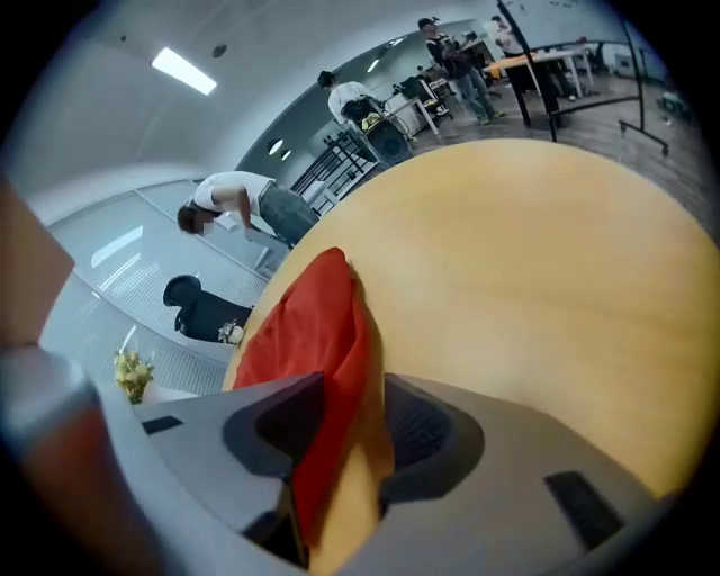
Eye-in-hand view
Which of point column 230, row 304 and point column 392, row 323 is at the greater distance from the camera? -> point column 230, row 304
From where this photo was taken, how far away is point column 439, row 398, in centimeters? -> 6.7 cm
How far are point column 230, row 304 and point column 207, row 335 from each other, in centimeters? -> 32.9 cm
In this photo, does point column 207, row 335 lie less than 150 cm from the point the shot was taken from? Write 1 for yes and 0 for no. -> 1
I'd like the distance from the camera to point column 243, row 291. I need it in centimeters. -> 143.8 cm
